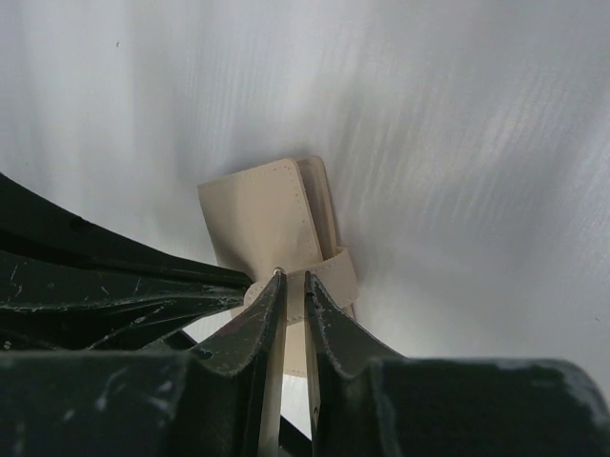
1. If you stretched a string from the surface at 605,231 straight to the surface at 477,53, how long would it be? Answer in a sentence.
The segment joining the surface at 605,231 and the surface at 477,53 has a length of 6.7 cm.
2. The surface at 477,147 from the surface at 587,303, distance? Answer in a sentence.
Measured point to point, the surface at 477,147 and the surface at 587,303 are 6.1 cm apart.
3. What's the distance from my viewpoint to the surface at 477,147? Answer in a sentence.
Looking through the camera, the surface at 477,147 is about 12.5 cm away.
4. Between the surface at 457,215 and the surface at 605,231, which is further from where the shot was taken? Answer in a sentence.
Between the surface at 605,231 and the surface at 457,215, the more distant from the lens is the surface at 457,215.
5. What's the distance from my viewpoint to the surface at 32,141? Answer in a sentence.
The surface at 32,141 appears at a camera distance of 35.9 cm.
